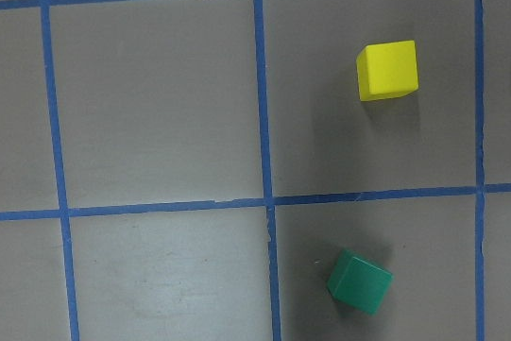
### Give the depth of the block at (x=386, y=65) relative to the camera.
Maybe 440 mm.

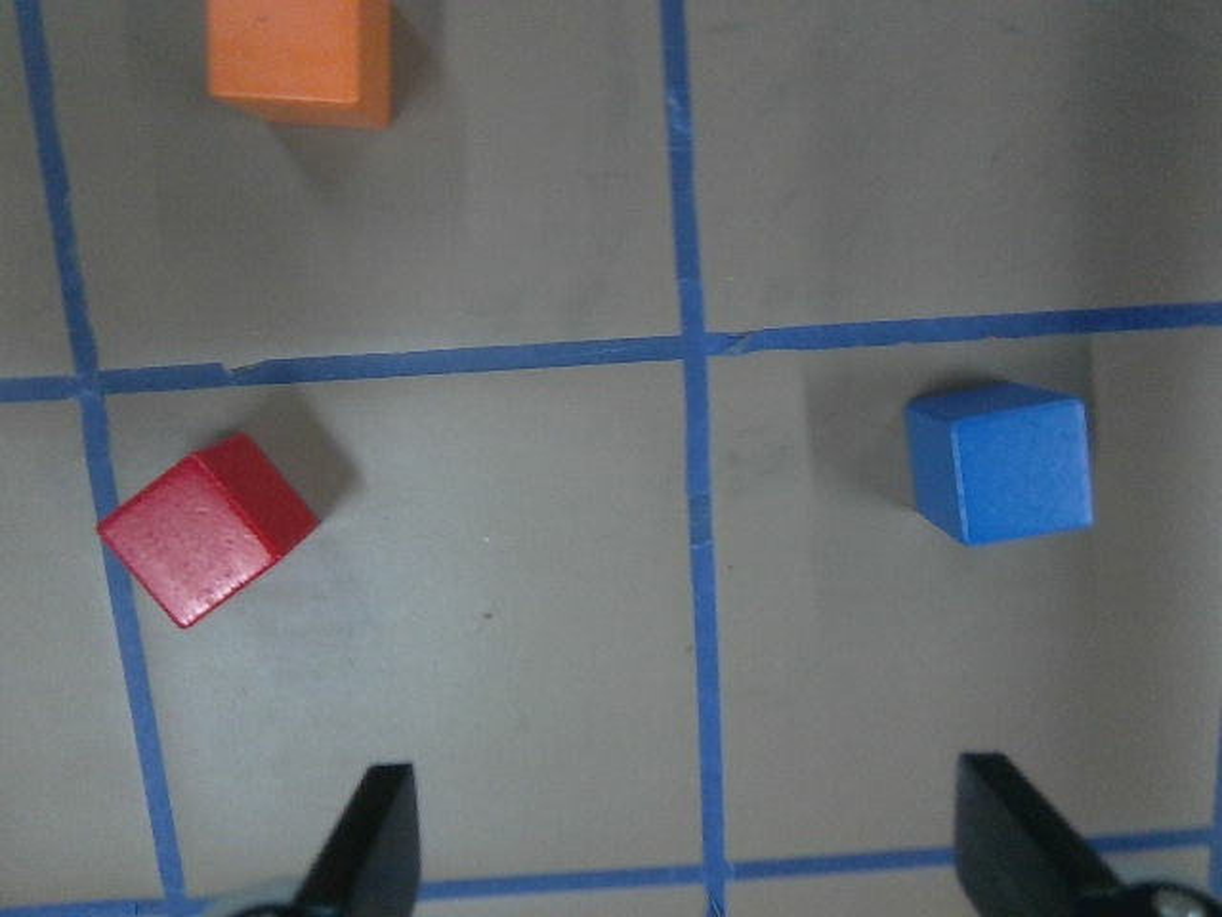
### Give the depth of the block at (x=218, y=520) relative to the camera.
Maybe 321 mm.

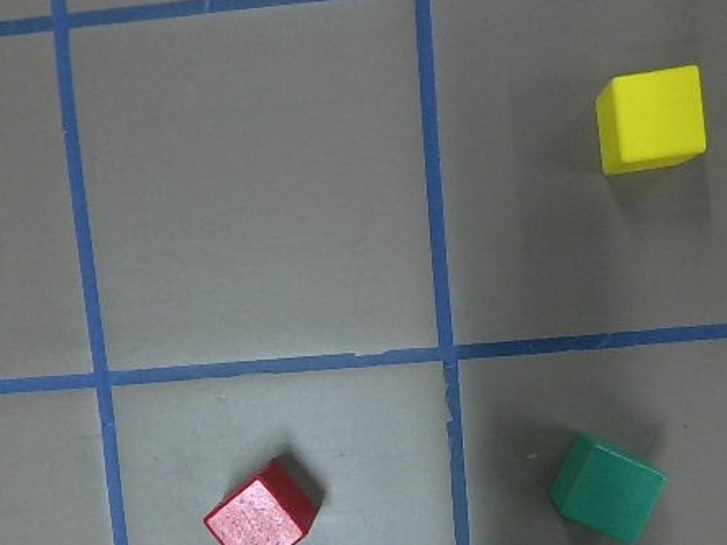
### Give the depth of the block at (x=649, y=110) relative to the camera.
Maybe 440 mm.

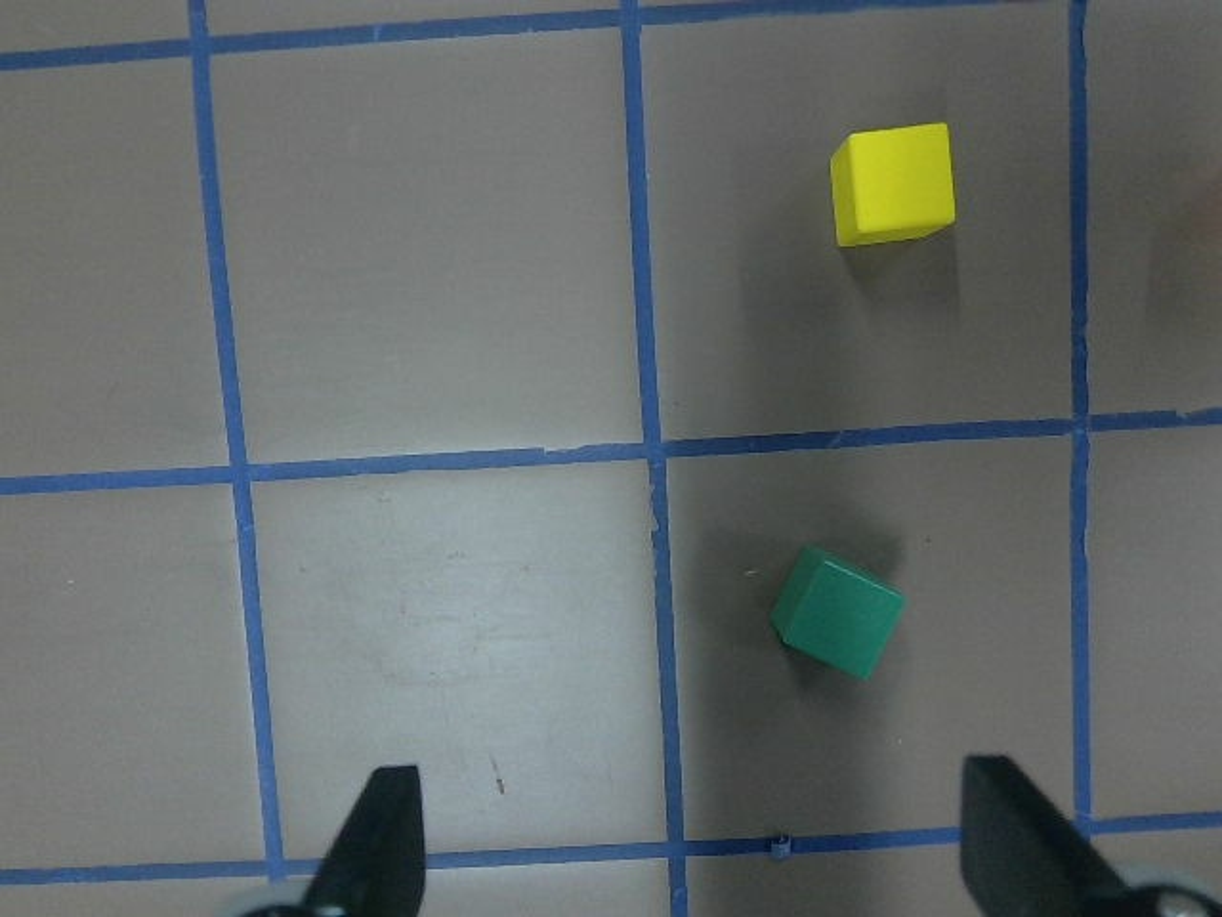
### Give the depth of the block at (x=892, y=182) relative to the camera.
Maybe 441 mm.

